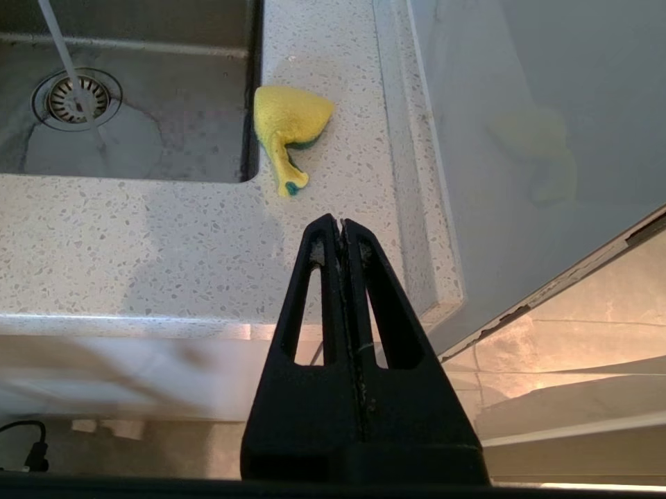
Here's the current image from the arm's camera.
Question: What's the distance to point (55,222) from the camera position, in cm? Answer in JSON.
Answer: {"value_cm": 28.9}

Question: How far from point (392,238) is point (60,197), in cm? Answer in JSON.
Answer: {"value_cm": 23.4}

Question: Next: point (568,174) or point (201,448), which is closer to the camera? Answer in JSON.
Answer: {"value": "point (568,174)"}

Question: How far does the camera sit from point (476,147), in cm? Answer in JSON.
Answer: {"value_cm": 24.1}

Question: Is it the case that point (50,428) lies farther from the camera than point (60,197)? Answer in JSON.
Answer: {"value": true}

